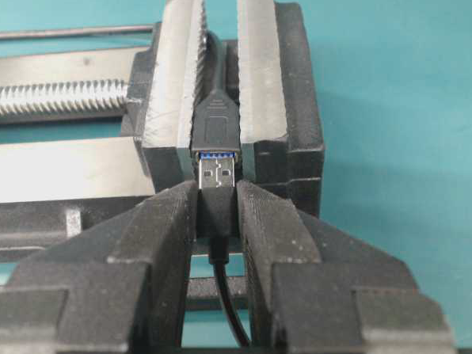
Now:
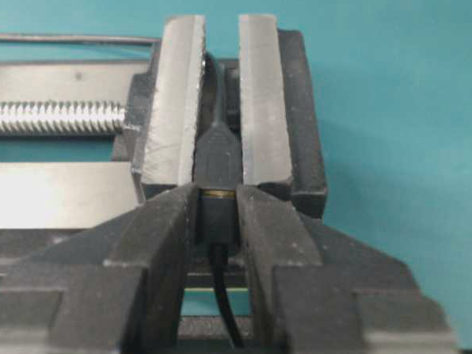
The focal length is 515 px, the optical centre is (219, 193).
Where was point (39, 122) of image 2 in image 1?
[48, 102]
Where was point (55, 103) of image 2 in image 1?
[62, 84]
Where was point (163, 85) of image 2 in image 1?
[163, 60]
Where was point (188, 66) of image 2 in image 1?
[187, 40]
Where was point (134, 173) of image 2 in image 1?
[136, 142]
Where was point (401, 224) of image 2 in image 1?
[406, 185]
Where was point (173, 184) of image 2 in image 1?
[173, 146]
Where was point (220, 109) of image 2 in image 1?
[219, 78]
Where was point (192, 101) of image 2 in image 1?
[191, 72]
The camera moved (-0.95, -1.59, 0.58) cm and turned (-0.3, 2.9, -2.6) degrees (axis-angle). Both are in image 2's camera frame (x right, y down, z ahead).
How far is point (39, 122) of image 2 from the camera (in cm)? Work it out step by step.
In image 1: (48, 102)
Lens distortion: small
With the camera's turn undone = (48, 102) rotated by (0.3, -2.9, 2.6) degrees = (23, 89)
Shift in y = 89 - 122 = -33 px
Pixels from centre = 89 - 193 = -104 px
Depth = (focal length * move down - pixels from centre * move ahead) / shift = (515 * (-1.59) - (-104) * 0.58) / (-33) = (-818.85 - (-60.32)) / (-33) = -758.53 / (-33) = 23.0 cm
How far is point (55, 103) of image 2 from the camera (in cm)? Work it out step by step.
In image 1: (62, 84)
Lens distortion: small
With the camera's turn undone = (62, 84) rotated by (0.3, -2.9, 2.6) degrees = (38, 72)
Shift in y = 72 - 103 = -31 px
Pixels from centre = 72 - 193 = -121 px
Depth = (focal length * move down - pixels from centre * move ahead) / shift = (515 * (-1.59) - (-121) * 0.58) / (-31) = (-818.85 - (-70.18)) / (-31) = -748.67 / (-31) = 24.2 cm
